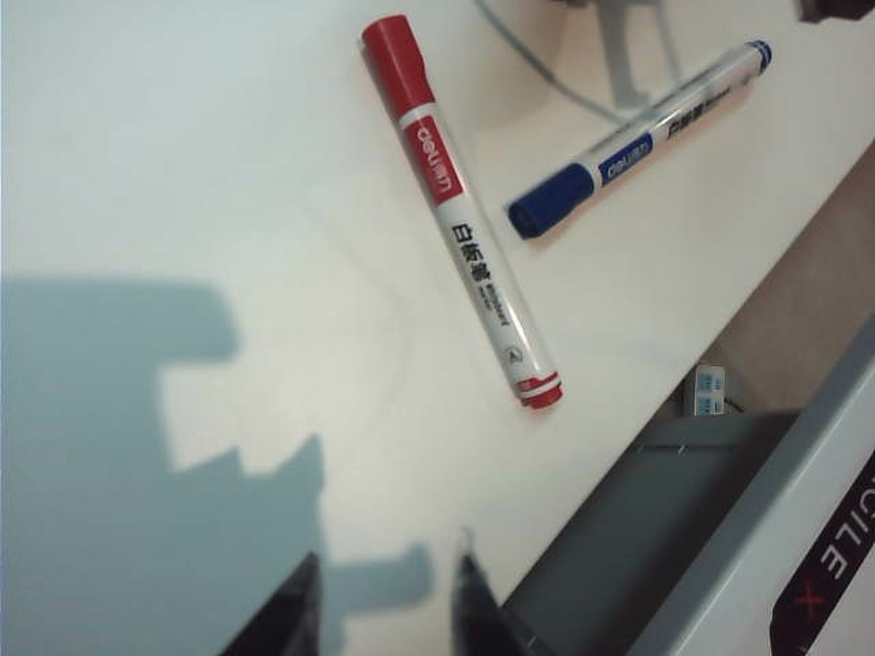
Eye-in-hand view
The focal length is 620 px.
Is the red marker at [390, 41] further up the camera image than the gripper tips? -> yes
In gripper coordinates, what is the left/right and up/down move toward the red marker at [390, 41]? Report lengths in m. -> left: 0.012m and up: 0.063m
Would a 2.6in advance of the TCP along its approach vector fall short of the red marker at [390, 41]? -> yes
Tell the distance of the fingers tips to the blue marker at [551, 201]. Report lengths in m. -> 0.162m
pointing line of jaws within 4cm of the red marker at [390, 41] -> no
